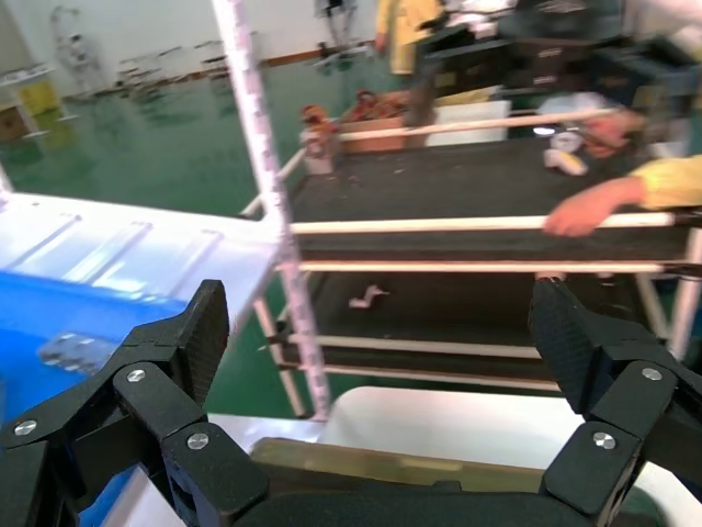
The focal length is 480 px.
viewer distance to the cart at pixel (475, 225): 121.4 centimetres.
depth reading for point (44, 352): 46.4 centimetres.
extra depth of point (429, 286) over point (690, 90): 145.2 centimetres.
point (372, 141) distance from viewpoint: 184.0 centimetres.
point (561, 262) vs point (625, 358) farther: Point (561, 262).
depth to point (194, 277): 59.9 centimetres.
